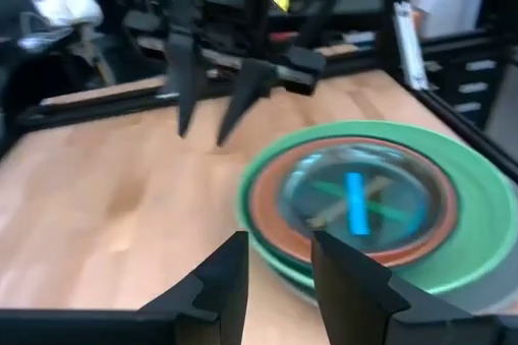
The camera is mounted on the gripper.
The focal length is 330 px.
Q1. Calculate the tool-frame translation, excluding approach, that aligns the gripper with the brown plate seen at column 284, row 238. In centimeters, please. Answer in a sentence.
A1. Aligning the claw with the brown plate seen at column 284, row 238 in the tool frame takes 2.2cm to the right and 9.2cm down.

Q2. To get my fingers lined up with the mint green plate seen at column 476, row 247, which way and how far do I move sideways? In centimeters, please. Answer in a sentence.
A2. To be in line with the mint green plate seen at column 476, row 247, the fingertips should slide 18.3cm to the right.

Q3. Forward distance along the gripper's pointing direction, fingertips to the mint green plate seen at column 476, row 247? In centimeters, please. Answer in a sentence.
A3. The gripper's remaining advance to be level with the mint green plate seen at column 476, row 247 is 14.6cm.

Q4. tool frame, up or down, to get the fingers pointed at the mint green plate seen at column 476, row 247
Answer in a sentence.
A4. For pointing at the mint green plate seen at column 476, row 247, the required vertical shift in the end effector's frame is down.

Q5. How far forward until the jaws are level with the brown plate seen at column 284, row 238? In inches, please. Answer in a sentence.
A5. For the fingertips to be even with the brown plate seen at column 284, row 238, the arm must advance 6.8in.

